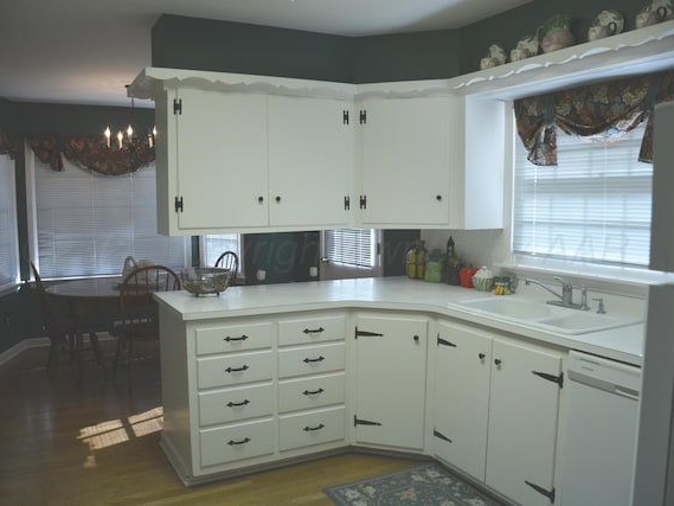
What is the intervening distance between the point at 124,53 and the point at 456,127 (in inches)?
89.5

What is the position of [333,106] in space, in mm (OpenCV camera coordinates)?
(-21, -869, 3510)

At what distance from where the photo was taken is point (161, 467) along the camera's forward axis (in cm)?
318

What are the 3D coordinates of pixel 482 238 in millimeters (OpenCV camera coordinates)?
(898, -88, 3674)

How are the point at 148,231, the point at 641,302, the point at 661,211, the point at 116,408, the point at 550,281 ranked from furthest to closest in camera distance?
the point at 148,231 > the point at 116,408 > the point at 550,281 > the point at 641,302 > the point at 661,211

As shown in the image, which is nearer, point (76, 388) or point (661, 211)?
point (661, 211)

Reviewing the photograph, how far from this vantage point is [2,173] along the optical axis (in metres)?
5.62

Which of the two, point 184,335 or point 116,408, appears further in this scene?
point 116,408

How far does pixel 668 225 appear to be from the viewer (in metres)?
0.93

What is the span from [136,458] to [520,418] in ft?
6.84

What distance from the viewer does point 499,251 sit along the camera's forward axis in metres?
3.57

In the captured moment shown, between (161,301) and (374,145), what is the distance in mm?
1539

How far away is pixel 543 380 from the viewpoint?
2486 millimetres

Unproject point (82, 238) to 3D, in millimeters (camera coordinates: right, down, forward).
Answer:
(-2713, -151, 6266)

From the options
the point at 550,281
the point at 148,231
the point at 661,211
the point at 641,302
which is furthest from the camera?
the point at 148,231

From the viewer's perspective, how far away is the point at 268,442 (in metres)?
3.08

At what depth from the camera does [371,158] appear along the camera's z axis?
3598 millimetres

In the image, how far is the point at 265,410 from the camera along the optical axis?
3.06 m

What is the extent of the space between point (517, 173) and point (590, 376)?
5.04ft

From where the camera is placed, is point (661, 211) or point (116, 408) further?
point (116, 408)

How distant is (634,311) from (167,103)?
2520 mm

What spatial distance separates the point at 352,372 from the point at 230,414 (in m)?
0.70

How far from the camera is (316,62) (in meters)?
3.62
